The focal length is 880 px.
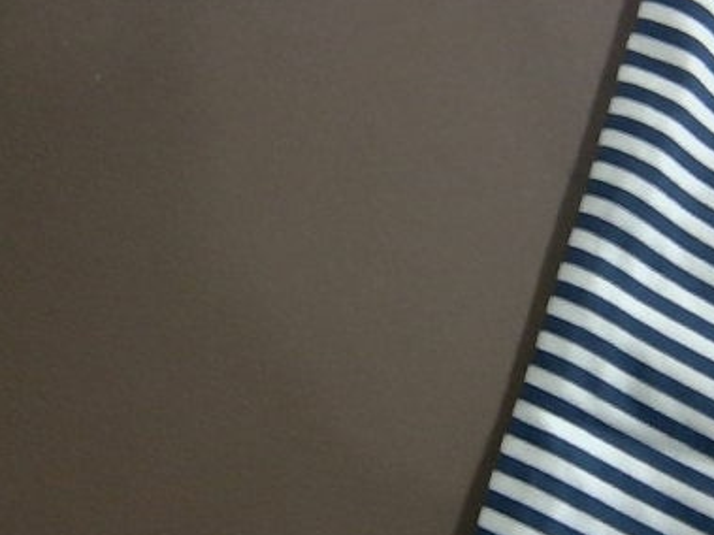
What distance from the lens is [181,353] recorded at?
0.151m

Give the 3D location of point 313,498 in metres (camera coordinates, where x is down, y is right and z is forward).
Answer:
(0.039, -0.007, 0.148)

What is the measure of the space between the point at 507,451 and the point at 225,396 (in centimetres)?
4.9

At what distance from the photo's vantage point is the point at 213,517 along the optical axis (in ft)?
0.486

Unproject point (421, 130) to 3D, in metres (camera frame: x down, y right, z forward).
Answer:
(-0.024, 0.011, 0.155)

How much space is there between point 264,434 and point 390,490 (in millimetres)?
23

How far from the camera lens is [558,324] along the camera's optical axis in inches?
5.83

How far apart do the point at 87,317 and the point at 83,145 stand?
3.0cm

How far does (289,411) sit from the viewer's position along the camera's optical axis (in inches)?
5.91

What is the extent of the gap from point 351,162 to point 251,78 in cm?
2.3

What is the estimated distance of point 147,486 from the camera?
0.149 meters

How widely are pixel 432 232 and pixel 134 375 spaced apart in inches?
2.22

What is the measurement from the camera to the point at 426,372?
150 mm

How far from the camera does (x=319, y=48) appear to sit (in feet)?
0.515

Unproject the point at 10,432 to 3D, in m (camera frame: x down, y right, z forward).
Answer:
(0.028, -0.058, 0.150)

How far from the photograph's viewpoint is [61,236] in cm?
15.4

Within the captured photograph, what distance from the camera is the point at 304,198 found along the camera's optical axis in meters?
0.154
